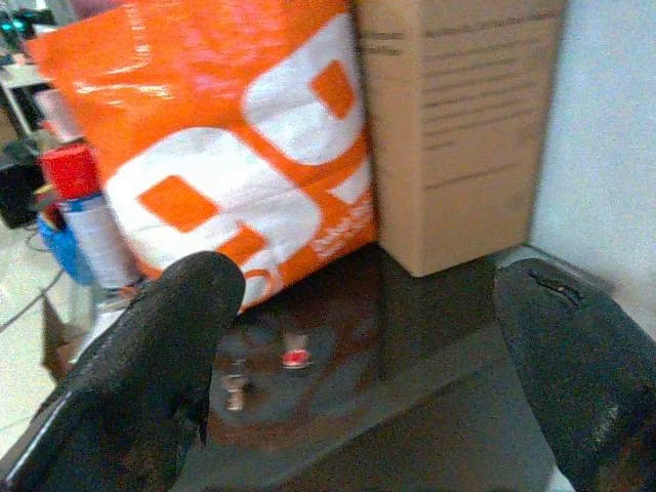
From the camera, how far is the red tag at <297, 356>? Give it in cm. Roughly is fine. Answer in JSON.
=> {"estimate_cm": 42}
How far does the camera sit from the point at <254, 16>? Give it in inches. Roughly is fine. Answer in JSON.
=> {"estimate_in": 14}
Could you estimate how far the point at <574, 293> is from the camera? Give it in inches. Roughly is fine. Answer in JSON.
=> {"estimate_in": 3}
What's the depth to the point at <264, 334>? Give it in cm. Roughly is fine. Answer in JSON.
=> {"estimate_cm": 45}
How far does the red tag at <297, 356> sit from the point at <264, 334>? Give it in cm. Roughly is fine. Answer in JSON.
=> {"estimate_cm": 5}
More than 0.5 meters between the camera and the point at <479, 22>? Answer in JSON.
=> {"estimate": false}
